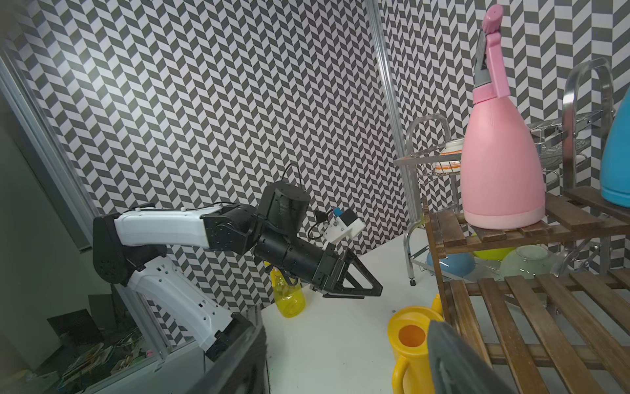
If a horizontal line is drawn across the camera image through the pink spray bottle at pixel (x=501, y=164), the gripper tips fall below it.
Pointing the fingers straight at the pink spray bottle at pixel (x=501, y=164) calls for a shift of 7 in right and 1 in up.
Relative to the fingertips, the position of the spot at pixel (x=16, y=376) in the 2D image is lower.
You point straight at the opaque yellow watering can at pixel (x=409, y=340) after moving 5 in right and 10 in down.
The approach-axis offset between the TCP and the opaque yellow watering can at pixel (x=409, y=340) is 6 in.
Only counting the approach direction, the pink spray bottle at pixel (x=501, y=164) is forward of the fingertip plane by 6 in.
